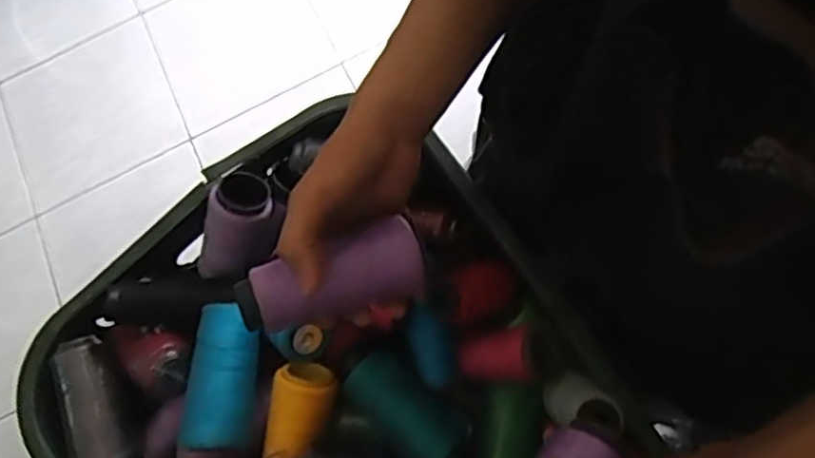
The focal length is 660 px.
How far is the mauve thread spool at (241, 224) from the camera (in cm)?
59.8
